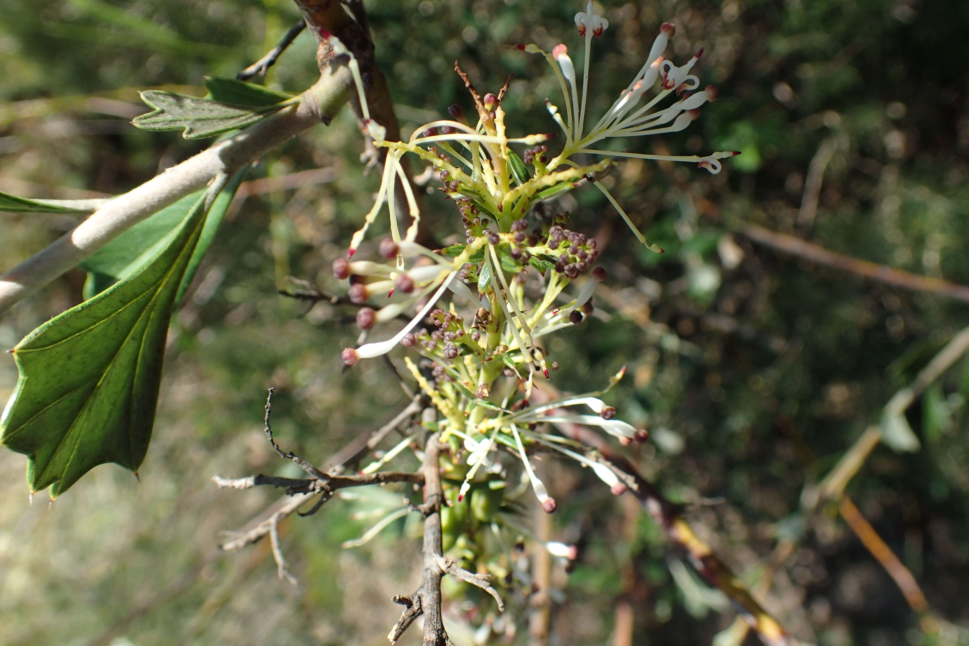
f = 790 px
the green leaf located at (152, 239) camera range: 0.13 m.
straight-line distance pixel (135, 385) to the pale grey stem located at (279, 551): 0.03 m.
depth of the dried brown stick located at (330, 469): 0.12 m.
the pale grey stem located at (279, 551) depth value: 0.12 m.
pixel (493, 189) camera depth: 0.10 m.
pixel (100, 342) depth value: 0.11 m.
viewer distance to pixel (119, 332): 0.12 m.
